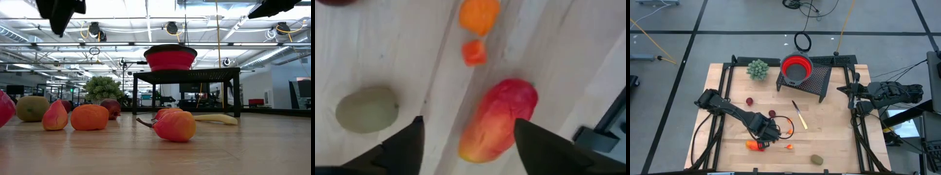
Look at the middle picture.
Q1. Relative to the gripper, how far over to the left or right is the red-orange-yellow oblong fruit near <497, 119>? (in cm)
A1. right: 3.9

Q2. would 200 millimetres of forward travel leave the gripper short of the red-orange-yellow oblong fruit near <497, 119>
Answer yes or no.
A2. No.

